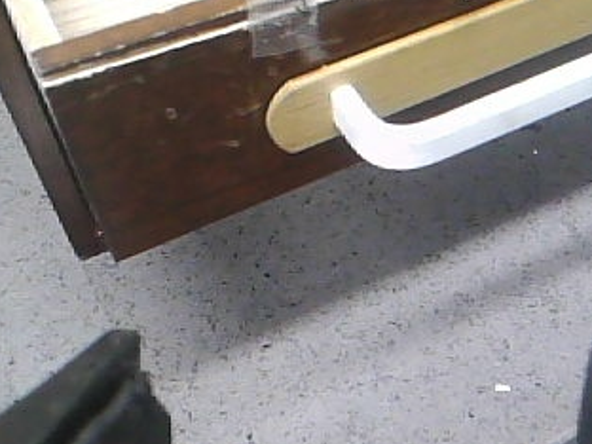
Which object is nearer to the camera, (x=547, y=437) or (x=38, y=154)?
(x=547, y=437)

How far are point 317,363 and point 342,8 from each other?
0.184 metres

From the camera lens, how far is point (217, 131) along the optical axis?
0.269 meters

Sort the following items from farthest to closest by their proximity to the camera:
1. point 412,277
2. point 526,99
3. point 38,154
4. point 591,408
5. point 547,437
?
1. point 412,277
2. point 38,154
3. point 547,437
4. point 526,99
5. point 591,408

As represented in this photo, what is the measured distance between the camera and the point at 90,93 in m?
0.241

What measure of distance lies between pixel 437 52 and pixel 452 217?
0.559 ft

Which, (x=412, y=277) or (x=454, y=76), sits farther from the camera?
(x=412, y=277)

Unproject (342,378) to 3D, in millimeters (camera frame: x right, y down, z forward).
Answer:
(19, 65, 389)

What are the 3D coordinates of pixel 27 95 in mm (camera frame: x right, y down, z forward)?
(-102, -49, 367)

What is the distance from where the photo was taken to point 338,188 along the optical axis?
0.453 meters

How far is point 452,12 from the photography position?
27.1 cm

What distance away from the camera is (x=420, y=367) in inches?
15.28

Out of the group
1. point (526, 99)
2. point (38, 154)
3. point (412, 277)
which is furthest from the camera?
point (412, 277)

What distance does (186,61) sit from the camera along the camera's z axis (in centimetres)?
24.6

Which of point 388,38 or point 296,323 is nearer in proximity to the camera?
point 388,38

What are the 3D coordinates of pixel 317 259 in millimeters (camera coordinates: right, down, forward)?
(10, 17, 429)

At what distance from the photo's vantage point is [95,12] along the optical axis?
0.356 meters

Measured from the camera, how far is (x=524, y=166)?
1.476ft

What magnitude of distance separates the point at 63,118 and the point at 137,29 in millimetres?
30

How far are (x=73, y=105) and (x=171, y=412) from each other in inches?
7.18

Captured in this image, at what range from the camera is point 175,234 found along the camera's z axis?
294mm

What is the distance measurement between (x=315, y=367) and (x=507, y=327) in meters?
0.084

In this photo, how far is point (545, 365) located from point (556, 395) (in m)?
0.014
